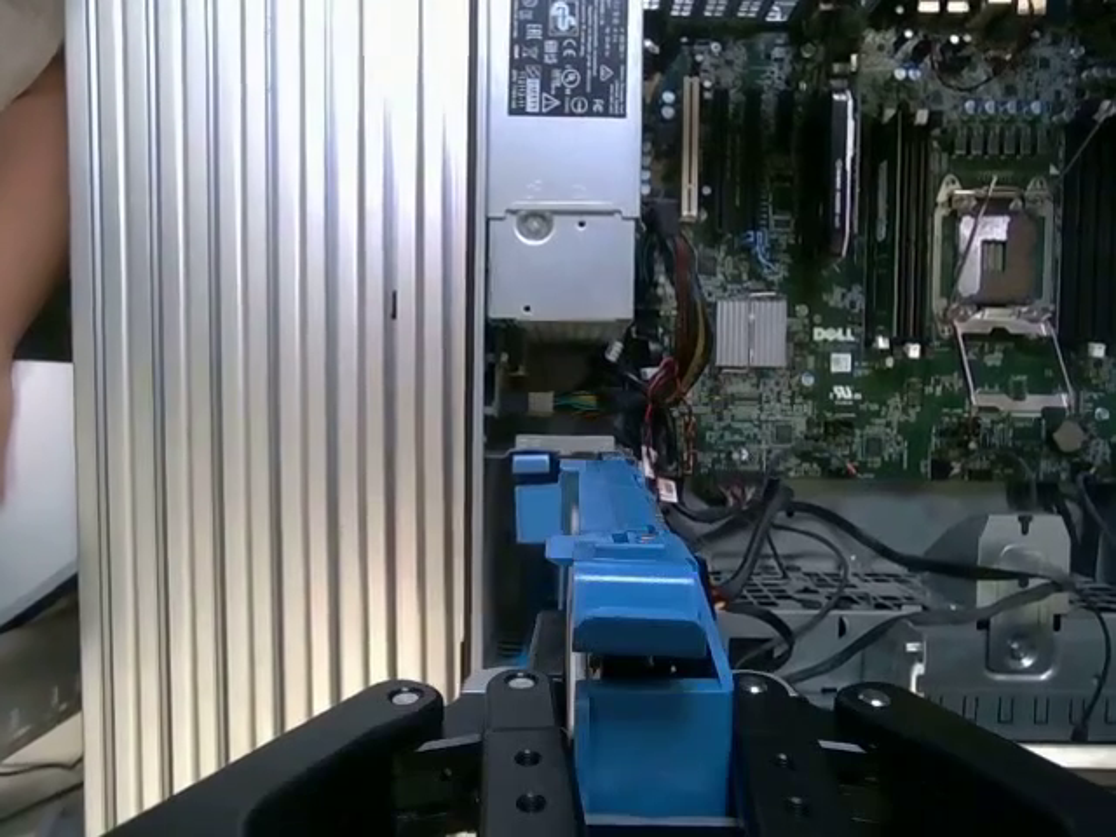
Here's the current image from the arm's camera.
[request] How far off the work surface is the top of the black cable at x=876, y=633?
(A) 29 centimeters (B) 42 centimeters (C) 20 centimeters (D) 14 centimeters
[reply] D
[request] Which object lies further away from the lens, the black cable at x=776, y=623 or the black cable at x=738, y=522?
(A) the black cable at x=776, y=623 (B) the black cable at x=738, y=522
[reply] B
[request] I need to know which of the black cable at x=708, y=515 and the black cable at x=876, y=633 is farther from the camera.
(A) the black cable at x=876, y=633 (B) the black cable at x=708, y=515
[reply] B
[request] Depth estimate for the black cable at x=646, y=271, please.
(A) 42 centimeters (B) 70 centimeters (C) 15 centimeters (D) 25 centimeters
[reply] A
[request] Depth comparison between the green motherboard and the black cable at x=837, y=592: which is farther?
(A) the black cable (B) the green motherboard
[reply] B
